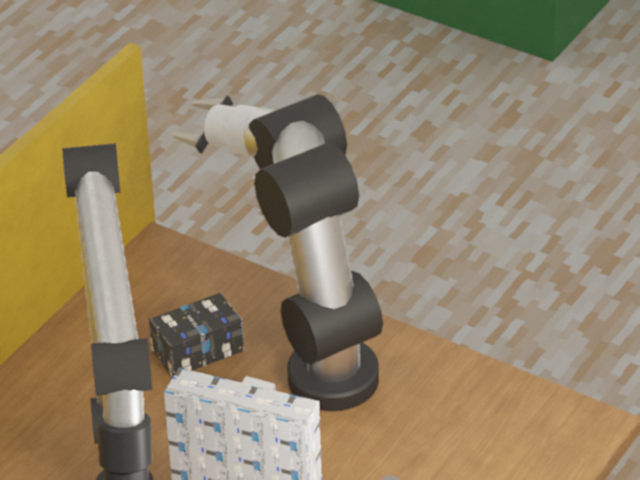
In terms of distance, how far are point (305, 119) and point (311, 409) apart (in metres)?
0.611

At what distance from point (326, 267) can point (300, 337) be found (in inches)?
4.88

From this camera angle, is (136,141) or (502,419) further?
(136,141)

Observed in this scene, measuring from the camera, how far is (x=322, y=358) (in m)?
3.686

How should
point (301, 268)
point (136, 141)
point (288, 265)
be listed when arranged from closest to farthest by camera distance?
point (301, 268), point (136, 141), point (288, 265)

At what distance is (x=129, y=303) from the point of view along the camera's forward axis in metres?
3.145

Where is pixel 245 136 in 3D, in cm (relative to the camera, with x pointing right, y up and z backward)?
(-11.2, 15.6, -383.7)

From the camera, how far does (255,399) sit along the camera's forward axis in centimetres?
334.7

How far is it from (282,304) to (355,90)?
1887 millimetres

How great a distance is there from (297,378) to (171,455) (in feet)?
1.222

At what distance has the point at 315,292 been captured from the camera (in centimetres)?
366.0

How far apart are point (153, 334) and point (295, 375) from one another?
0.755ft

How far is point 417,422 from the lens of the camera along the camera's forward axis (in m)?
3.732

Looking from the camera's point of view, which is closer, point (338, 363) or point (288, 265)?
point (338, 363)

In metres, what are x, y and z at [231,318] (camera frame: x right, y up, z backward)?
(-0.132, -0.117, -3.819)

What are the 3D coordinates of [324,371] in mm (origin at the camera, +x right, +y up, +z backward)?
(7, -193, -3738)

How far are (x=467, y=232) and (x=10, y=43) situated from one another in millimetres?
1206

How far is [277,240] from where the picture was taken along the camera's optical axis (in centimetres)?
517.1

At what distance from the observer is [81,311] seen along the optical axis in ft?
12.914

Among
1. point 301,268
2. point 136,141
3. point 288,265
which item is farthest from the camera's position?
point 288,265

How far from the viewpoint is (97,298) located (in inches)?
123.76

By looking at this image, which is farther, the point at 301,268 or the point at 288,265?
the point at 288,265

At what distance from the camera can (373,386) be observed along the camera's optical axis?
12.347ft
